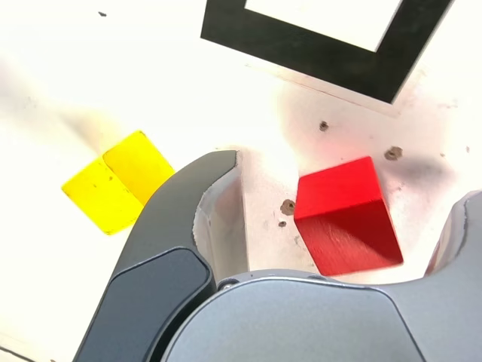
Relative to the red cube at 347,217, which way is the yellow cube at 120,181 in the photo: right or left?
left
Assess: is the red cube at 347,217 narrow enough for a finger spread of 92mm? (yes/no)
yes
